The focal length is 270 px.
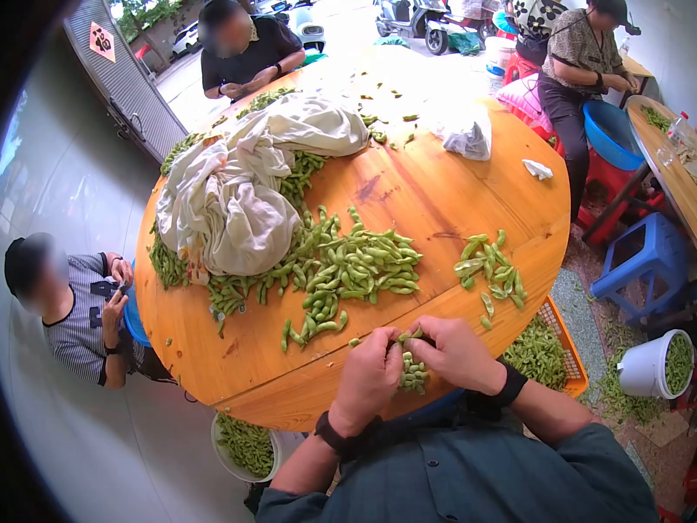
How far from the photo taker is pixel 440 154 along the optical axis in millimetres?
513

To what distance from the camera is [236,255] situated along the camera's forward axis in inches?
16.91

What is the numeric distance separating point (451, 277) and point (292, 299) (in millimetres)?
270

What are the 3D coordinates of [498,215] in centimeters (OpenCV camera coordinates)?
(26.8, -8.4, 42.2)

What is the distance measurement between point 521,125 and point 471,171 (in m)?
0.247

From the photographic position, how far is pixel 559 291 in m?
0.998

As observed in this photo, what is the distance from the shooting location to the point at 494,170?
1.520ft

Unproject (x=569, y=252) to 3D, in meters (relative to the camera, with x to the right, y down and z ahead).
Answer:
(1.156, -0.047, 1.058)

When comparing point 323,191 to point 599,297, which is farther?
point 599,297

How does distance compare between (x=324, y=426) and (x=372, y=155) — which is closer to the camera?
(x=324, y=426)

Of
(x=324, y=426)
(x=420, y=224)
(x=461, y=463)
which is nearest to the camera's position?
(x=461, y=463)

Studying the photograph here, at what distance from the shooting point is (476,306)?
37.5 centimetres

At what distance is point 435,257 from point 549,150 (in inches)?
16.19

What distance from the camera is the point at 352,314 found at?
1.378 ft

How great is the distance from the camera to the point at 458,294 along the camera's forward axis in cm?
38.9

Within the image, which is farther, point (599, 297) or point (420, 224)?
point (599, 297)

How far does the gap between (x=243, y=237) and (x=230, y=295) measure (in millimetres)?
140

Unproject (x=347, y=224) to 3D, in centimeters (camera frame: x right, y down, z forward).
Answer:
(-0.2, -6.8, 49.4)

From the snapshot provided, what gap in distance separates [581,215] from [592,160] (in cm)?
38.1

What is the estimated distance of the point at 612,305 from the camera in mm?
881

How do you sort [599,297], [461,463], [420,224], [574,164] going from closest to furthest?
1. [461,463]
2. [420,224]
3. [574,164]
4. [599,297]

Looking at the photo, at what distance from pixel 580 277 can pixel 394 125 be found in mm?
1219

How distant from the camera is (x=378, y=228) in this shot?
1.538 feet
